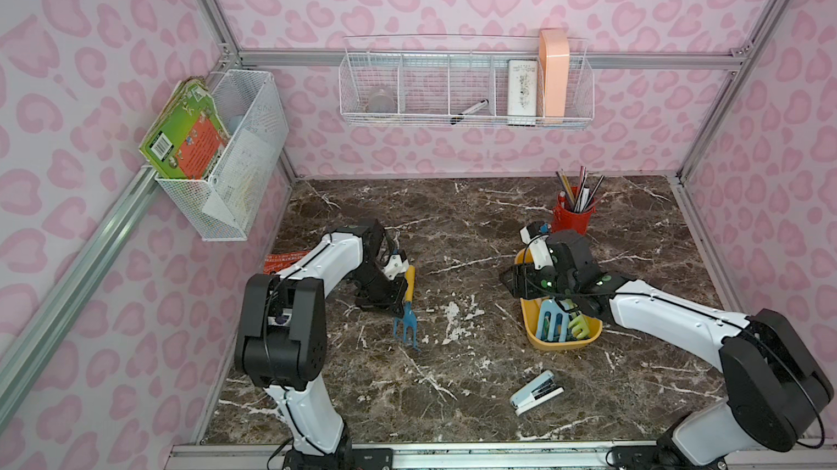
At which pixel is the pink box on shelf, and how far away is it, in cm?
(554, 45), 83.1 cm
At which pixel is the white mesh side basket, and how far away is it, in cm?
(231, 204), 72.8 cm
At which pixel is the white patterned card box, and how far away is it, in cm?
(522, 74), 93.2 cm
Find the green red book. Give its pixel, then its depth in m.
(188, 138), 0.734 m
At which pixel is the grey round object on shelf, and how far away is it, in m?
(380, 103), 0.981 m
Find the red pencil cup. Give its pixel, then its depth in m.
(581, 220), 1.050 m
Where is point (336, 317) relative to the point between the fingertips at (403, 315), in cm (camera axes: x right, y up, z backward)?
-16.1, -1.6, -4.3
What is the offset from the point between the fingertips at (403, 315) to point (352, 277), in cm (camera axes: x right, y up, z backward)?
-7.5, 10.6, 13.6
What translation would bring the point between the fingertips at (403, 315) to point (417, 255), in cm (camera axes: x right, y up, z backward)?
1.3, 11.7, -15.2
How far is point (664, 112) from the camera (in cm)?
111.5
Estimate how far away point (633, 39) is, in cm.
96.2
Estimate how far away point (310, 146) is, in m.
1.189
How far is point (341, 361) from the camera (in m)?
0.887
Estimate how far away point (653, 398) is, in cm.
83.3
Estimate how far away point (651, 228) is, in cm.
110.8
